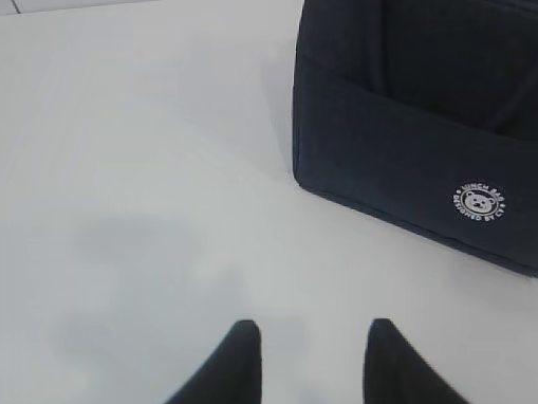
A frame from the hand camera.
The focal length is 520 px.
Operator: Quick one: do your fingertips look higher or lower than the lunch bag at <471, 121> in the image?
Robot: Lower
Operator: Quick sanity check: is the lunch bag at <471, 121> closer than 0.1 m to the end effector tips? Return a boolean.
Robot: False
